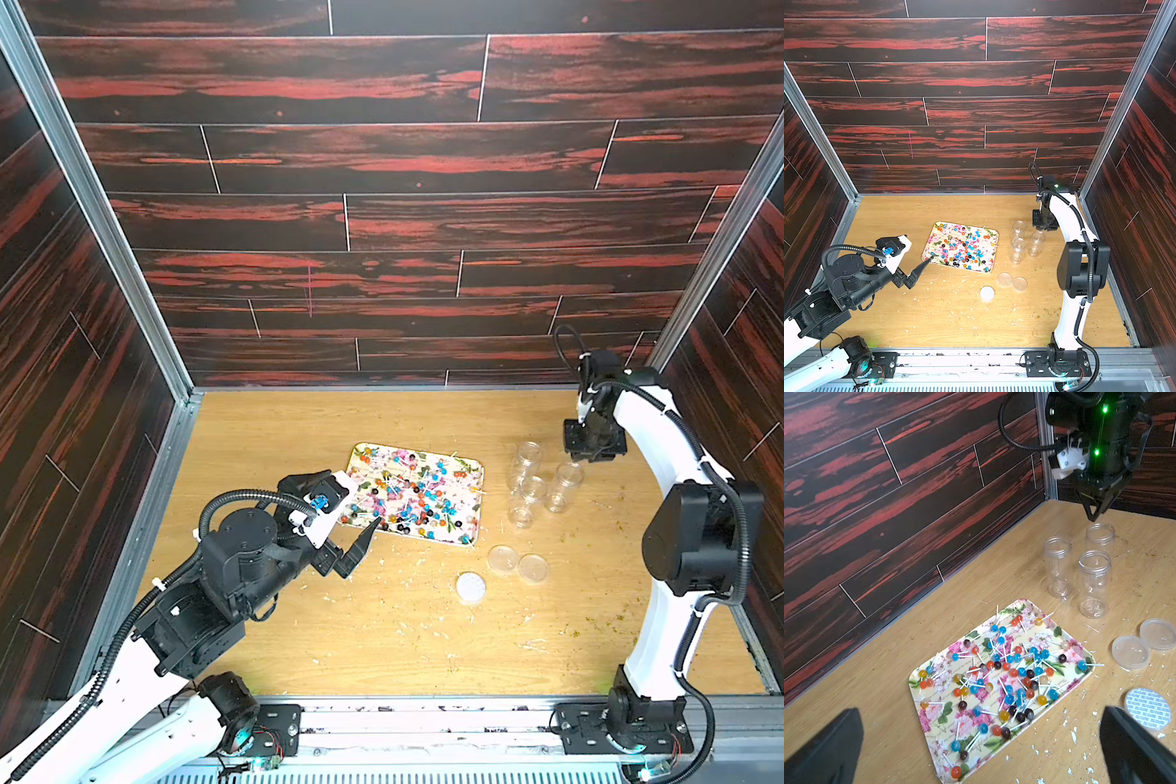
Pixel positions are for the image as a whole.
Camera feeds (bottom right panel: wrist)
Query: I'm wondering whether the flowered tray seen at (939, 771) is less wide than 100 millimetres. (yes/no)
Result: No.
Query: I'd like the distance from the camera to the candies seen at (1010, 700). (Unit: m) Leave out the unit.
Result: 0.410
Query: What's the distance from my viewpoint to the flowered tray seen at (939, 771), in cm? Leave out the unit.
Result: 36.6
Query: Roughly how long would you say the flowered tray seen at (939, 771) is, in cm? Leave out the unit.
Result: 30.1
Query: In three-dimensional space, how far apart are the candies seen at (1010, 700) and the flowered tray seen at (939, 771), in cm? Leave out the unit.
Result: 14.3
